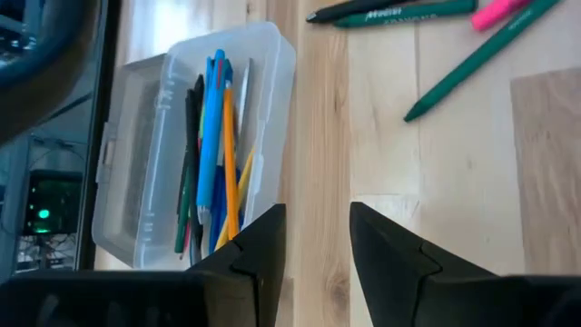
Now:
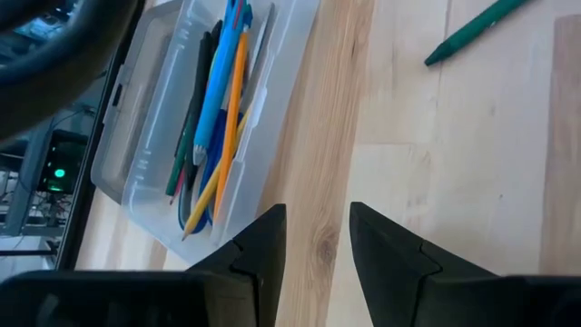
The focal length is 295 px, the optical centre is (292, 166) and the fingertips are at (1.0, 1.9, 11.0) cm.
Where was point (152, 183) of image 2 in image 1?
[160, 242]
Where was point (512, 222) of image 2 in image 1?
[500, 264]
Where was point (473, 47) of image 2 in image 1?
[444, 104]
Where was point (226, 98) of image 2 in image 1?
[220, 154]
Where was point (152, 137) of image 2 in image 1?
[154, 199]
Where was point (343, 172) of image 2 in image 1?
[344, 223]
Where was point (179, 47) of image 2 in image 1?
[165, 108]
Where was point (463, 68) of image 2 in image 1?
[438, 123]
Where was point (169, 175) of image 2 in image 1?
[175, 233]
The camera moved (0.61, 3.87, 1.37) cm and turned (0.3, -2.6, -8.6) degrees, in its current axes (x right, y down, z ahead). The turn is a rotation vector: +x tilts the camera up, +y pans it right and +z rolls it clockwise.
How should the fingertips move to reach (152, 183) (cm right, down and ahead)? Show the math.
Match in image 1: (160, 242)
Lens distortion: small
Corrected for the turn = (160, 242) rotated by (-0.3, 2.6, 8.6) degrees = (166, 223)
Disparity in y = 223 - 183 = 40 px
Pixels from centre = 223 - 166 = 57 px
Depth = (focal length · move down - pixels from centre · move ahead) / disparity = (295 · 3.87 - 57 · 1.37) / 40 = (1141.65 - 78.09) / 40 = 1063.56 / 40 = 26.6 cm
Right of the camera = (x - centre x) · depth / focal length = (152 - 292) · 26.6 / 295 = -12.6 cm
Down from the camera = (y - centre y) · depth / focal length = (183 - 166) · 26.6 / 295 = 1.5 cm
Offset = (right, down, depth) - fingertips = (-12.6, 1.5, 26.6) - (1.0, 1.9, 11.0) = (-13.6, -0.4, 15.6) cm
If I closed now, would that point be between the fingertips? no
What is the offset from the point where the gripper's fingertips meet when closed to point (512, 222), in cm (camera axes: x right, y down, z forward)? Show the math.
Match in image 1: (500, 264)
Lens distortion: small
Corrected for the turn = (500, 264) rotated by (-0.3, 2.6, 8.6) degrees = (503, 301)
Disparity in y = 301 - 222 = 79 px
Pixels from centre = 301 - 166 = 135 px
Depth = (focal length · move down - pixels from centre · move ahead) / disparity = (295 · 3.87 - 135 · 1.37) / 79 = (1141.65 - 184.95) / 79 = 956.7 / 79 = 12.1 cm
Right of the camera ≈ 9.2 cm
Down from the camera ≈ 2.4 cm
Offset = (right, down, depth) - fingertips = (9.2, 2.4, 12.1) - (1.0, 1.9, 11.0) = (8.2, 0.5, 1.1) cm
If I closed now, would that point be between the fingertips? no
